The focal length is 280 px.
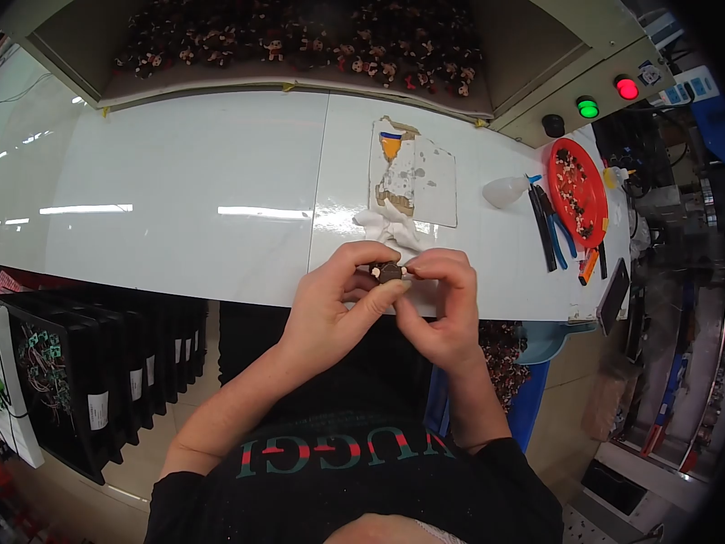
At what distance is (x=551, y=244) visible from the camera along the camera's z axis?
333 millimetres

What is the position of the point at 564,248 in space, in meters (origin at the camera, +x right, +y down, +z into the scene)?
(0.312, -0.038, 0.343)

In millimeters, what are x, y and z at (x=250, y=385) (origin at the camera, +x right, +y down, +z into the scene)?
(-103, 106, 230)

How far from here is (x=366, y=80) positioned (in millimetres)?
270

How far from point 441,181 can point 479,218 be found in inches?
2.57

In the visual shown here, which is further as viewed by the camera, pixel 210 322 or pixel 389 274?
pixel 210 322

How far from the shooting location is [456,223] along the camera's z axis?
0.307 meters

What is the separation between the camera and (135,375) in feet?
1.362

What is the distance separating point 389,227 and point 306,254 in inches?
3.44

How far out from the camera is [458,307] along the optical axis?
0.702 feet

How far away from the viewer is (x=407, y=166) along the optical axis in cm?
28.6

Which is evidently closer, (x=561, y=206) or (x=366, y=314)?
(x=366, y=314)

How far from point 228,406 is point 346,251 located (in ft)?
0.630

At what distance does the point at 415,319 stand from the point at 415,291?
0.065m

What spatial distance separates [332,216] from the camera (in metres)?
0.281

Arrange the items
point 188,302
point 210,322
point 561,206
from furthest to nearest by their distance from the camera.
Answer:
point 210,322, point 188,302, point 561,206

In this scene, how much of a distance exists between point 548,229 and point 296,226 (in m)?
0.341

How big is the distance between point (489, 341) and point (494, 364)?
75mm

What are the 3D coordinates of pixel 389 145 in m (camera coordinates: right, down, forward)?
(0.032, -0.141, 0.288)

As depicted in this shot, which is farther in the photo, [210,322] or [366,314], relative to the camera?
[210,322]

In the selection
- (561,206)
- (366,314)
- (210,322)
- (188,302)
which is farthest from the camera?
(210,322)

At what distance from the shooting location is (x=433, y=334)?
0.775 ft

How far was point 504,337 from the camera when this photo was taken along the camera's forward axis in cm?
72.1
